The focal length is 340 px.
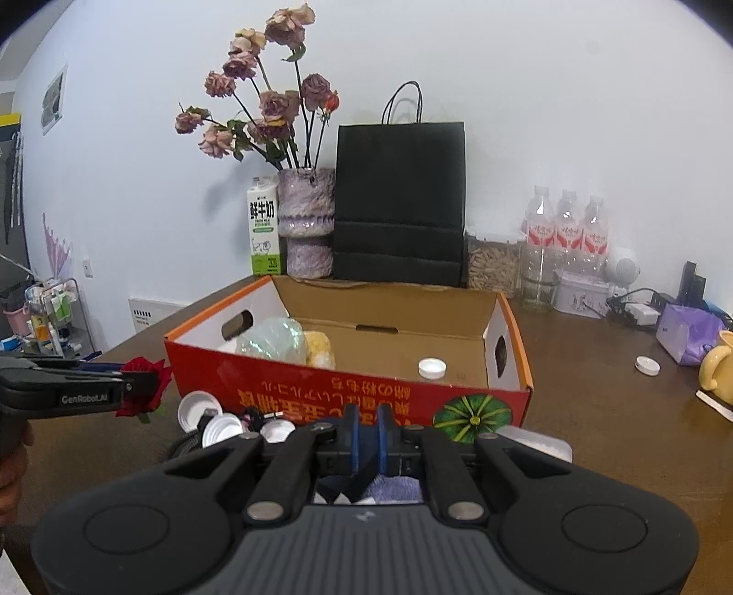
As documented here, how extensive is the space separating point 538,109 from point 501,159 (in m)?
0.14

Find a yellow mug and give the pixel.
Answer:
(717, 366)

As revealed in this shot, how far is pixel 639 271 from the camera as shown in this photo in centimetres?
57.2

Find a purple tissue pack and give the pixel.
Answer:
(687, 332)

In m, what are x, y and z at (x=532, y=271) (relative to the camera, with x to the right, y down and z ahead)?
(0.300, -0.108, 0.563)

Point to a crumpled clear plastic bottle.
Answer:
(270,341)

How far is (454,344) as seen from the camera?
432 millimetres

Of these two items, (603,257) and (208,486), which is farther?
(603,257)

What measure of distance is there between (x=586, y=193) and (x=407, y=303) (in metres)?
0.48

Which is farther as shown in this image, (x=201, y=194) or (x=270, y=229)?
(x=201, y=194)

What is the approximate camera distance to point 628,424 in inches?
10.48

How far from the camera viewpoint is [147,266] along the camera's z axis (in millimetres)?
1045

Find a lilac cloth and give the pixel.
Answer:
[394,488]

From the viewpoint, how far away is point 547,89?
49.5cm

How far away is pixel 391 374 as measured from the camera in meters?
0.37

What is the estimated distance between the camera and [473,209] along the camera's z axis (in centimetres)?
66.1

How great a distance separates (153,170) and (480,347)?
111.7 cm

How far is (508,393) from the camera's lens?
219mm

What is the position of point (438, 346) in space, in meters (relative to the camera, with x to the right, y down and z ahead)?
(0.090, 0.020, 0.429)

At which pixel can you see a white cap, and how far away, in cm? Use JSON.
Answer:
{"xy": [432, 367], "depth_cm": 36.3}

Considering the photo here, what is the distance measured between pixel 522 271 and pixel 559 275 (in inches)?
2.89

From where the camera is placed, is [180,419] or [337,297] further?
[337,297]

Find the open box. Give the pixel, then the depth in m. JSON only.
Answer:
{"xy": [348, 389], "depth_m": 0.249}
